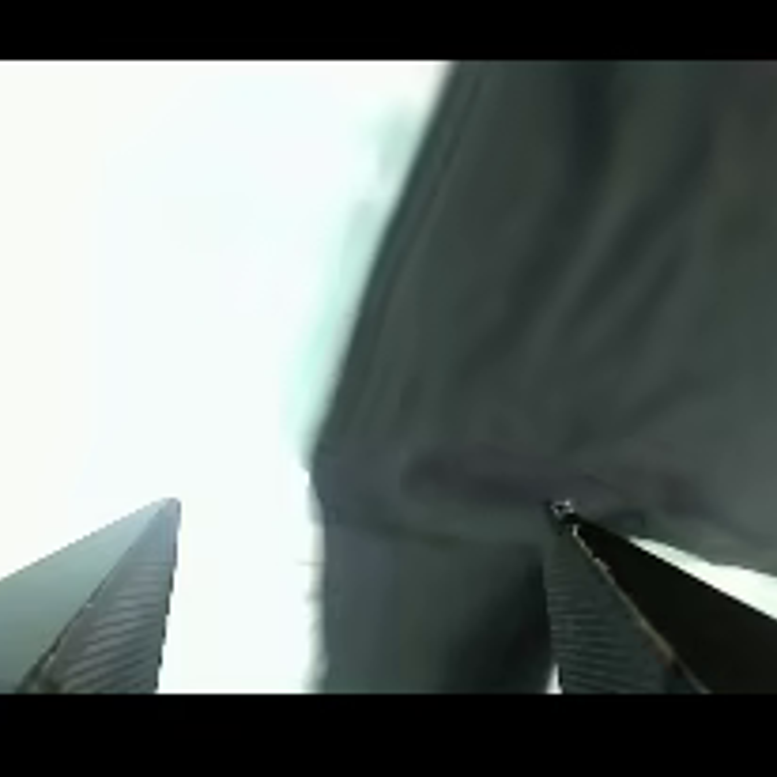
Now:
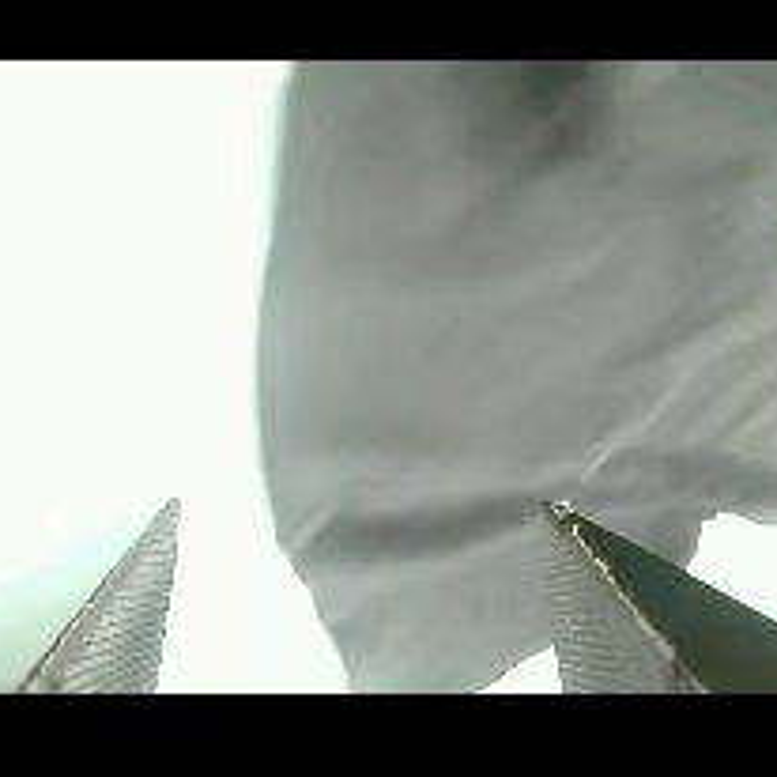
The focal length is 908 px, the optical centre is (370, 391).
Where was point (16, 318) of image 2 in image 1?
out of view
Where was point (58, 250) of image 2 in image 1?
out of view
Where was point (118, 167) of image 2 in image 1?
out of view
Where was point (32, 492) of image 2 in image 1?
out of view
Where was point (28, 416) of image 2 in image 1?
out of view
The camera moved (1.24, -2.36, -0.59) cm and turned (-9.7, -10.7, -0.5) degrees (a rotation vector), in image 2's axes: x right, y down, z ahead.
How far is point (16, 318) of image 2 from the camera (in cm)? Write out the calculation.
Same point in image 1: out of view, so can't triangulate
Depth by eye ≈ 19.4 cm
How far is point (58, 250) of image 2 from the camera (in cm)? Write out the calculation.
Same point in image 1: out of view, so can't triangulate
Depth by eye ≈ 18.8 cm
